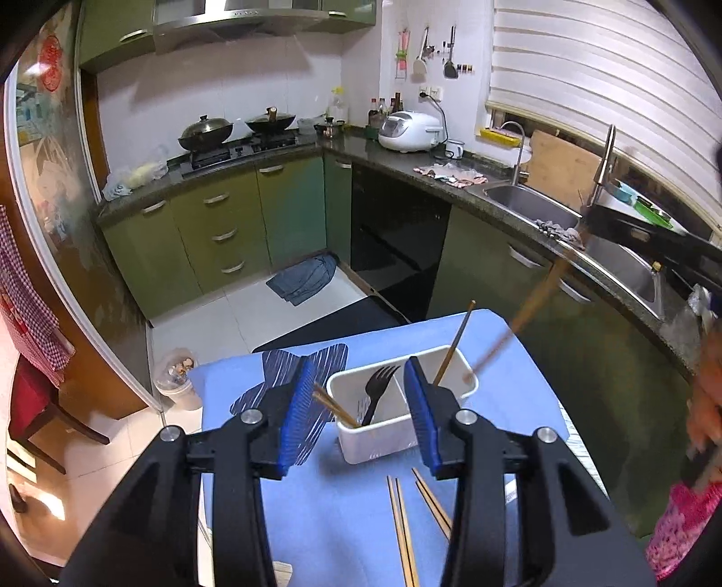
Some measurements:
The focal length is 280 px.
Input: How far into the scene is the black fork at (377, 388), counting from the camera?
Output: 29.1 cm
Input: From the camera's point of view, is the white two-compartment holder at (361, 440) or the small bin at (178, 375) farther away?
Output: The small bin
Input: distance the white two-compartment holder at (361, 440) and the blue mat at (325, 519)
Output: 15.3 cm
